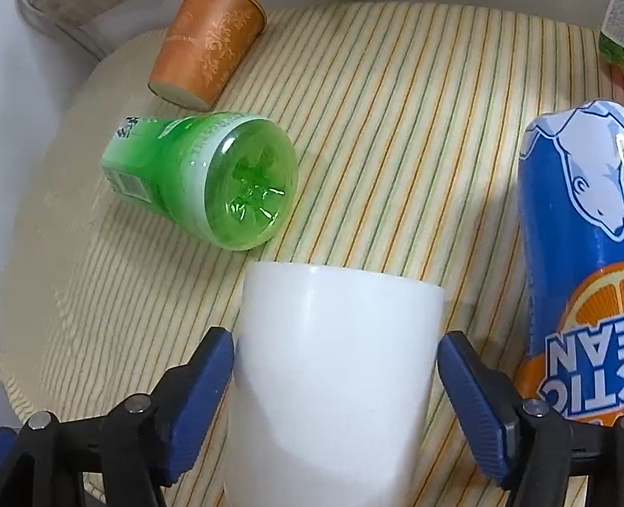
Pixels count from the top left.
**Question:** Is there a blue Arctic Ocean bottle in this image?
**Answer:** yep

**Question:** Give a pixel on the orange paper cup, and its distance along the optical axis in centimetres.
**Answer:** (206, 46), 20.9 cm

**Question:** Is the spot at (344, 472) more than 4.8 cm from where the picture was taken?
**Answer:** yep

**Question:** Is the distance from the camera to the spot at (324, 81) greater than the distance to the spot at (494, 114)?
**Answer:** yep

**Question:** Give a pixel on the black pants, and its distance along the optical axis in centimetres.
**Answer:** This photo doesn't show any black pants.

